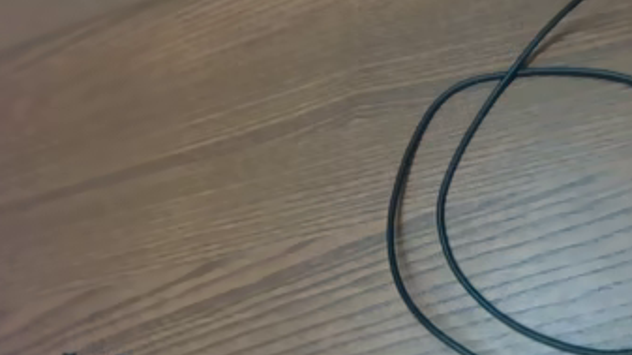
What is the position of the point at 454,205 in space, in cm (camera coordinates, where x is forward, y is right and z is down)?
(38.7, 9.1, 1.8)

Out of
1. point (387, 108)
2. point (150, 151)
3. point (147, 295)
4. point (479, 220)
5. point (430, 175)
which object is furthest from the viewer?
point (150, 151)

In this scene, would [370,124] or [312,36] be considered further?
[312,36]

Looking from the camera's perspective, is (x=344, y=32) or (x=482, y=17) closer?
(x=482, y=17)

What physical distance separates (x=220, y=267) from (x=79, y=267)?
0.404 ft

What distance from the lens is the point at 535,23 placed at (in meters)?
0.407

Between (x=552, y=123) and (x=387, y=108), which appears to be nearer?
(x=552, y=123)

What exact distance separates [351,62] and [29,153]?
0.297 metres

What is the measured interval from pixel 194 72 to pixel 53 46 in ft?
0.547

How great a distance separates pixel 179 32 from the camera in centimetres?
54.3

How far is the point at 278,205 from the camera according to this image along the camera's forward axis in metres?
0.443

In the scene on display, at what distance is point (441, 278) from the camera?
14.79 inches

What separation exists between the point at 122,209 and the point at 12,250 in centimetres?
10.5

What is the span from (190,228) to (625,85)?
32.2cm

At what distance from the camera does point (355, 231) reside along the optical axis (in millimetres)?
411

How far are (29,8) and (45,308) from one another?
265mm

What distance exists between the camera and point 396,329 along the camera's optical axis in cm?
37.7

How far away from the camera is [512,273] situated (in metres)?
0.358

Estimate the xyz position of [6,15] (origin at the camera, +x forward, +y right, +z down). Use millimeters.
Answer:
(584, -270, -144)

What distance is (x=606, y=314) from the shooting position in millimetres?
328

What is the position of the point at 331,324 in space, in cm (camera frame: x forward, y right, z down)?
(39.6, 1.1, 9.4)

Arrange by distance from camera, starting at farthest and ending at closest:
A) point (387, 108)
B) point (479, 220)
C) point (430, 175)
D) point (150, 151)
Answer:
point (150, 151) → point (387, 108) → point (430, 175) → point (479, 220)

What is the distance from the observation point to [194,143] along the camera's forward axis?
49.4cm
